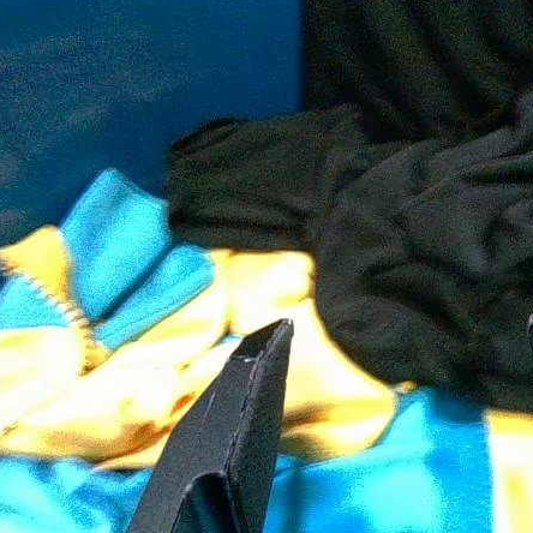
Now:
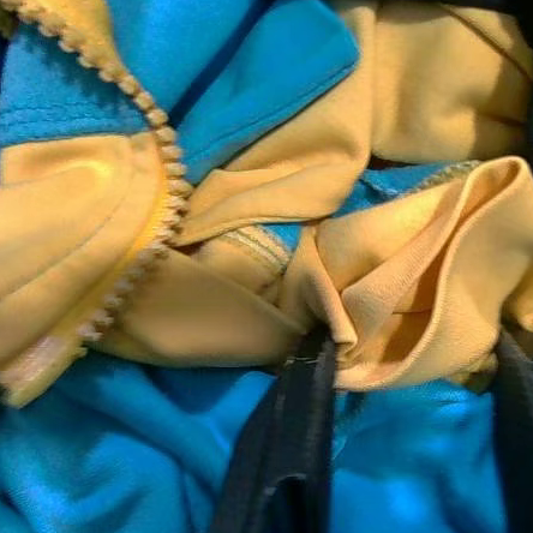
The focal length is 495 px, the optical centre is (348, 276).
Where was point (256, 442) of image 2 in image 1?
on the gripper
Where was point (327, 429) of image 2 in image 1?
on the gripper
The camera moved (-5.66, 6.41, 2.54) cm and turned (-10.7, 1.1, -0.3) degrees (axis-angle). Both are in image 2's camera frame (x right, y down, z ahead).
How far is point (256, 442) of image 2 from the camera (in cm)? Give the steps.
Match in image 1: it moves with the camera, so can't triangulate
Depth by eye ≈ 7.5 cm
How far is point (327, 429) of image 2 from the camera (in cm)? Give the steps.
Match in image 1: it moves with the camera, so can't triangulate
Depth by eye ≈ 8.0 cm
